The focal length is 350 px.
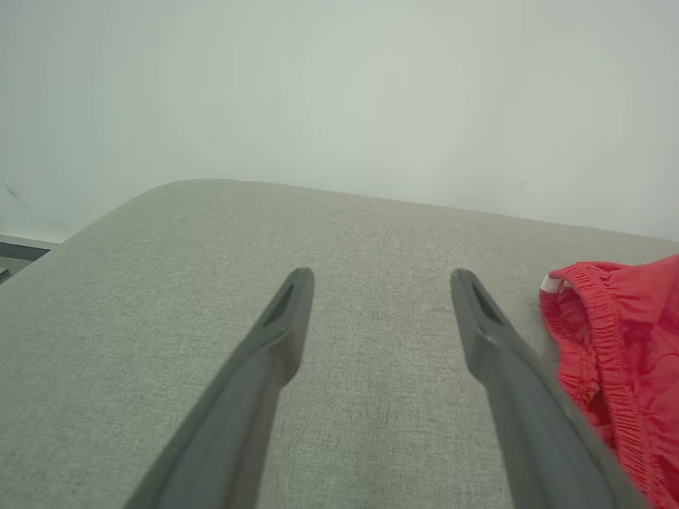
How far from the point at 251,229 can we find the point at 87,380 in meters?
0.193

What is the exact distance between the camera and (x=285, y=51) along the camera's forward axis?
569 mm

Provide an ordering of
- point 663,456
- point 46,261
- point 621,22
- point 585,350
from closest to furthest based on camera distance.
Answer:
1. point 663,456
2. point 585,350
3. point 46,261
4. point 621,22

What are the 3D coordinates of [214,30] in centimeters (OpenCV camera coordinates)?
(-19.8, -36.0, 56.8)

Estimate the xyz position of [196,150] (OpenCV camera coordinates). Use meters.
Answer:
(-0.265, -0.194, 0.667)

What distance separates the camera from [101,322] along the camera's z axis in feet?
0.822

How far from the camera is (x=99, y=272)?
0.985ft

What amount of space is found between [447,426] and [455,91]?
0.542 meters

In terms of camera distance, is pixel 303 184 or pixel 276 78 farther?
pixel 303 184

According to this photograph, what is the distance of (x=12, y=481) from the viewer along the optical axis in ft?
0.539

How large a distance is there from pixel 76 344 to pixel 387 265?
238mm

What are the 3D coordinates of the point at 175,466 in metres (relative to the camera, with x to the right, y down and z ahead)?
(-0.026, 0.034, 0.055)

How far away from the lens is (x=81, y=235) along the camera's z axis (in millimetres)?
366

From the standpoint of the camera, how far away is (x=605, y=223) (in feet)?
2.056

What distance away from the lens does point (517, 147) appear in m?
0.587

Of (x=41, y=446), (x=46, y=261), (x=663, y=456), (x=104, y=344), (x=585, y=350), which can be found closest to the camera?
(x=663, y=456)

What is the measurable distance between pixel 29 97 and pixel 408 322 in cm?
82.0

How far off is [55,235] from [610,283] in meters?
1.005

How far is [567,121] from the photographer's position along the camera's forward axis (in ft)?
1.823

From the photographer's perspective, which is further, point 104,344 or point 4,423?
point 104,344

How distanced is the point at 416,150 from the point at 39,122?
0.713m

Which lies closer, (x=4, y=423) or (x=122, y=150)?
(x=4, y=423)

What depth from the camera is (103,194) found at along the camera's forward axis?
73.5 cm
